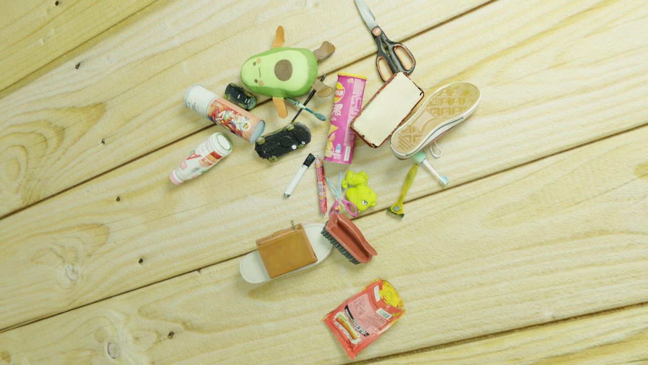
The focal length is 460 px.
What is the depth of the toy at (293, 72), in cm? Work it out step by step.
Edges: (334, 47), (275, 108)
Real size across the view ~ 20.8 cm
Size in the image = sqrt((334 - 275)**2 + (108 - 47)**2) = 85 px
Distance = focal length * real size / size in the image = 460 * 20.8 / 85 = 112.6 cm
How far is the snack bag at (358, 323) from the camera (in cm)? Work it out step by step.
Edges: (336, 338), (397, 292)
Real size across the view ~ 19.0 cm
Size in the image = sqrt((397 - 336)**2 + (338 - 292)**2) = 76 px
Distance = focal length * real size / size in the image = 460 * 19.0 / 76 = 115.0 cm
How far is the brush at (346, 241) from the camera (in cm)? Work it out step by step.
Edges: (328, 219), (370, 260)
Real size across the view ~ 14.2 cm
Size in the image = sqrt((370 - 328)**2 + (260 - 219)**2) = 59 px
Distance = focal length * real size / size in the image = 460 * 14.2 / 59 = 110.7 cm
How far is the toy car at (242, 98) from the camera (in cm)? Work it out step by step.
Edges: (225, 88), (255, 105)
Real size across the view ~ 8.9 cm
Size in the image = sqrt((255 - 225)**2 + (105 - 88)**2) = 34 px
Distance = focal length * real size / size in the image = 460 * 8.9 / 34 = 120.4 cm
